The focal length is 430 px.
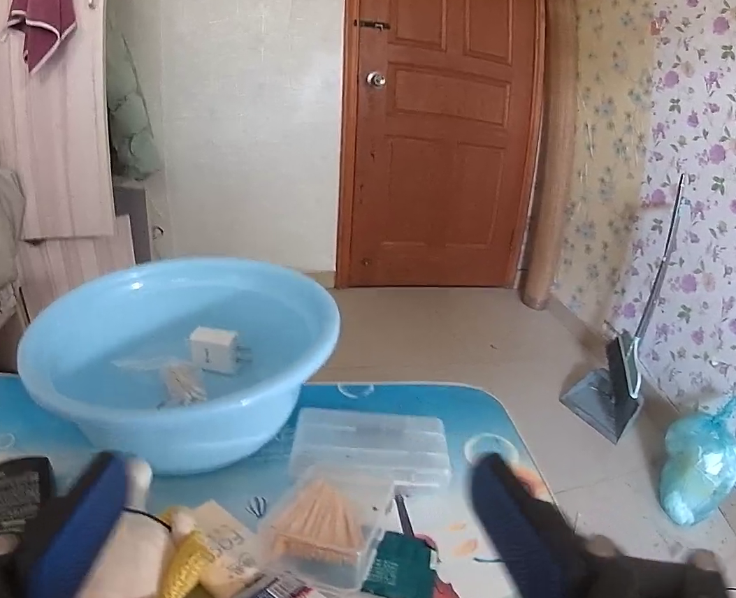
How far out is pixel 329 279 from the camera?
1.821 meters

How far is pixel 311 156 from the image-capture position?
1569mm

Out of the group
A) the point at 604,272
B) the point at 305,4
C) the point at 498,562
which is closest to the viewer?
the point at 498,562

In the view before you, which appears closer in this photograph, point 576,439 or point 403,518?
point 403,518

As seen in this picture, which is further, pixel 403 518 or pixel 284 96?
pixel 284 96

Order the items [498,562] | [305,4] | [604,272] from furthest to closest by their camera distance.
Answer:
[604,272], [305,4], [498,562]

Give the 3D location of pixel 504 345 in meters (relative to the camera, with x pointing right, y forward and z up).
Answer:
(0.520, 1.556, -0.166)

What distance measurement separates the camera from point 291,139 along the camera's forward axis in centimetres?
152.3

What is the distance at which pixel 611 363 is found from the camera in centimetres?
124.6

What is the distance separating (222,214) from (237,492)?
1.484m

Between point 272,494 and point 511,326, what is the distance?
1.562m

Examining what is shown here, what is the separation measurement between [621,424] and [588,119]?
115.4 centimetres

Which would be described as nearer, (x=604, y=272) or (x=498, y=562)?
(x=498, y=562)

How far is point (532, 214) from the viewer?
184.9 centimetres

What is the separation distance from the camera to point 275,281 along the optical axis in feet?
1.290

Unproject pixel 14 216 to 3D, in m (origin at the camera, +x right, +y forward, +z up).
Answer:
(-0.811, 0.740, 0.216)

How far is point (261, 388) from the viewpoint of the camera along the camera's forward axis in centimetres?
22.8

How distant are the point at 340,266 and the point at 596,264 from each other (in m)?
1.063

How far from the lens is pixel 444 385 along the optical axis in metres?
0.408

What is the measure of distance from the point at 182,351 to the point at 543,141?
1.787 meters

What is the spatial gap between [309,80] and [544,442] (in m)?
1.434

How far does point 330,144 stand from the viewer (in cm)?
156.6

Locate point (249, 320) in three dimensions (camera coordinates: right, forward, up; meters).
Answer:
(-0.111, 0.394, -0.020)
